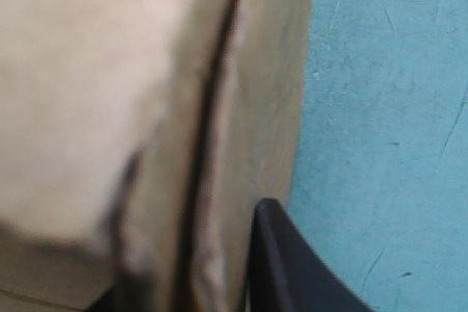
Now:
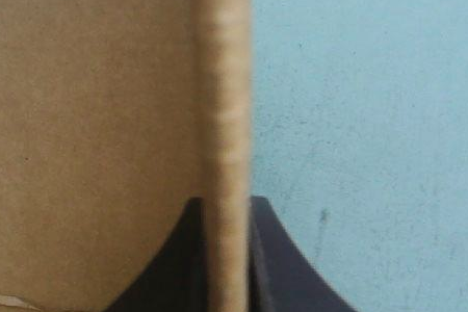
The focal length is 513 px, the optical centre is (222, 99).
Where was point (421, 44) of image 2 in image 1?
out of view
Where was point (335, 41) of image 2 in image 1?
out of view
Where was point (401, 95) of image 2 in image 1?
out of view
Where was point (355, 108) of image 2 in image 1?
out of view
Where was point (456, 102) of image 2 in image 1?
out of view
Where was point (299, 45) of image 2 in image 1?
out of view
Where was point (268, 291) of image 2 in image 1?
on the gripper
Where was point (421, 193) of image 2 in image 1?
out of view
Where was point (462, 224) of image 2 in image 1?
out of view
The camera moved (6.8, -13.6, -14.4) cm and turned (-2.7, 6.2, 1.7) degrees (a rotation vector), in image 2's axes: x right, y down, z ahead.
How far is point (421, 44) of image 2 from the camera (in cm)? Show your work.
Same point in image 1: out of view, so can't triangulate
Estimated depth ≈ 43.9 cm
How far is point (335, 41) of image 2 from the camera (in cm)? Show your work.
Same point in image 1: out of view, so can't triangulate
Estimated depth ≈ 44.3 cm
